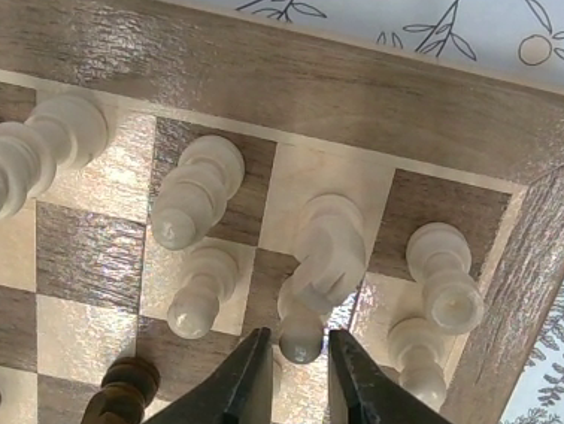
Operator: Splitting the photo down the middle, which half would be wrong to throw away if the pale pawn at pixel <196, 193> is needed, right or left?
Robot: Left.
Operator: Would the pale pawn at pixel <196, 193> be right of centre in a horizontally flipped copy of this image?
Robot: Yes.
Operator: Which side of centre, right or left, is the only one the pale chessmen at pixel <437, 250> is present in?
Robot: Right.
